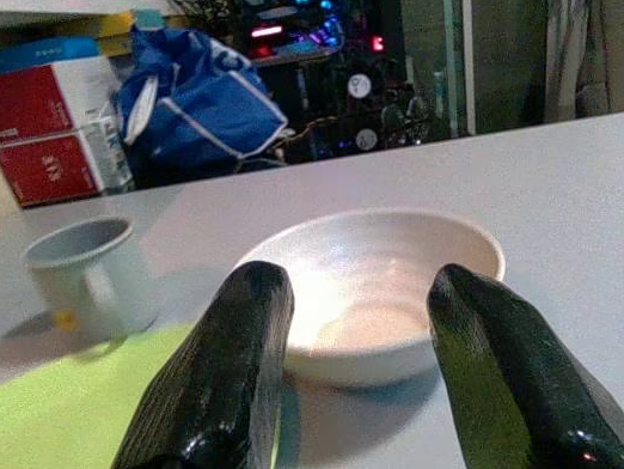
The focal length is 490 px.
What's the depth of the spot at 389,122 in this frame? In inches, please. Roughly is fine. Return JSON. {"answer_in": 36}
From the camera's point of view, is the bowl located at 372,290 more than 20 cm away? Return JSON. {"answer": true}
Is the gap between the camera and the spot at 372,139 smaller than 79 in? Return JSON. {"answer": true}
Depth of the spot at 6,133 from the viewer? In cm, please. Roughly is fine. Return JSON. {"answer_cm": 78}
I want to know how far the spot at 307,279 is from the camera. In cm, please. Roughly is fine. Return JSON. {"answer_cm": 33}
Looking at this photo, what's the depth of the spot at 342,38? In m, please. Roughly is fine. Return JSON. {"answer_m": 1.24}
